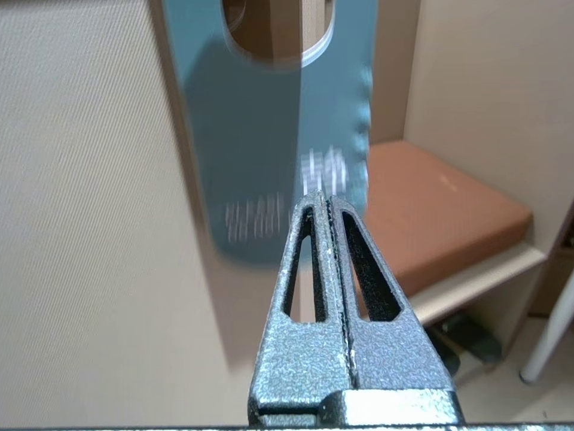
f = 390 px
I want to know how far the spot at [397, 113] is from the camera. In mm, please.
About 1072 mm from the camera.
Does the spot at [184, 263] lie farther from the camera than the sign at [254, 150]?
yes
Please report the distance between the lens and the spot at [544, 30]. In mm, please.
Estimated at 700 mm.
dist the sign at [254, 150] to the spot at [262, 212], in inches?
Best guess: 1.5 in.
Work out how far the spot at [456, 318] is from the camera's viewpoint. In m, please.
I'd say 1.099 m.
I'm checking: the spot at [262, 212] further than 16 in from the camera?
no
